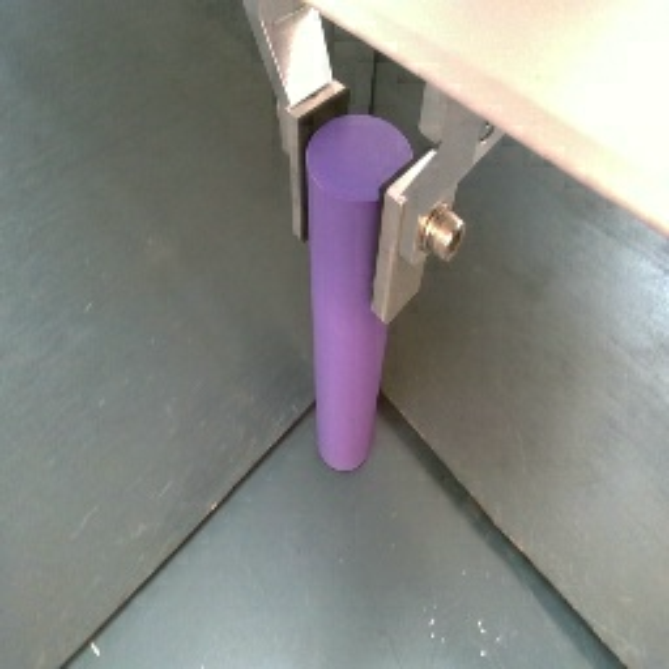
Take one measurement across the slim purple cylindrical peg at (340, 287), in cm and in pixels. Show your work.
Physical size ≈ 14.4 cm
Endpoints: (318, 448), (364, 116)
Size in pixels = √((364 - 318)² + (448 - 116)²) = 335 px
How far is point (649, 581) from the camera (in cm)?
18.0
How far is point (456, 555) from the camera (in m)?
0.217
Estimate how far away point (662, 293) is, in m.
0.181
